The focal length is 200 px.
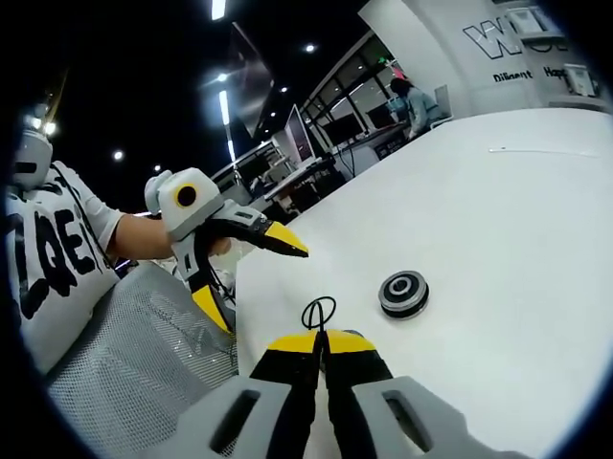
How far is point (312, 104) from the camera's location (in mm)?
4007

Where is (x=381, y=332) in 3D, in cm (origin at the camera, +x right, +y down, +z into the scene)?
(5.3, 7.9, 14.6)

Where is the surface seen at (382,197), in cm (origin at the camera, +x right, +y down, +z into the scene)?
(13.5, -7.7, 39.1)

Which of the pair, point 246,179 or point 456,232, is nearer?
point 456,232

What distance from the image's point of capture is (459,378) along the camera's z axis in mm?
76

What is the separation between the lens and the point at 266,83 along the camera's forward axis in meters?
0.520

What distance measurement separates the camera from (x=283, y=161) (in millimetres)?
3744

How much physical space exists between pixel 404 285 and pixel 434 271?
0.042 metres

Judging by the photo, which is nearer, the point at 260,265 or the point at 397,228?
the point at 397,228

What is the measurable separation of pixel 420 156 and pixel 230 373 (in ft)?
2.135

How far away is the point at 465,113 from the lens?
133.1 centimetres

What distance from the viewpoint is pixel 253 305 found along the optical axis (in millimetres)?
300

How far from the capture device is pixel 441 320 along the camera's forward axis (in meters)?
0.122

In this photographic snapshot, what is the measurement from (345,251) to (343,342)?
20.8 centimetres

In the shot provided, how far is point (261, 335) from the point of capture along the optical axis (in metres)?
0.226

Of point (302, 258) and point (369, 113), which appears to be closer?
point (302, 258)

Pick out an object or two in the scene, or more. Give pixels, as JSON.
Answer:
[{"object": "thin rubber ring", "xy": [318, 314]}]

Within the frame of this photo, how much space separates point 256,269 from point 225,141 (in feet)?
14.340
